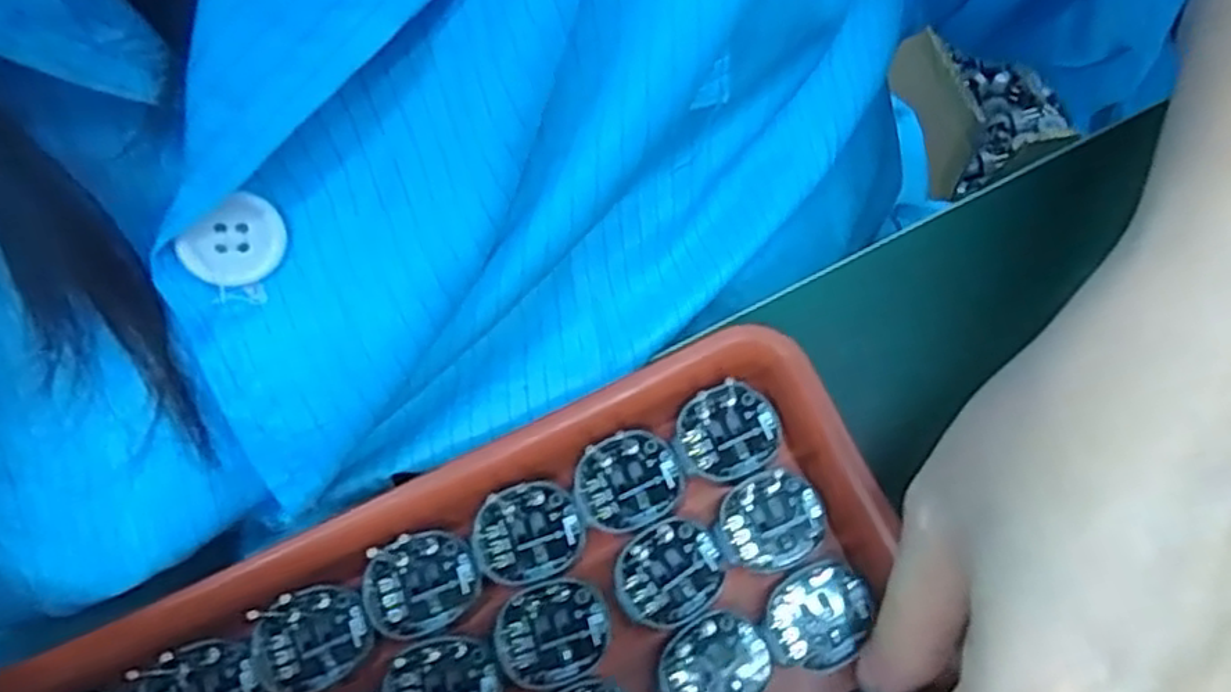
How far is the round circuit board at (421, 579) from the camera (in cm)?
22.0
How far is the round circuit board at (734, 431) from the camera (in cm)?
23.1
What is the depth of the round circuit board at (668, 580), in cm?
22.0
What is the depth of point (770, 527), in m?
0.22
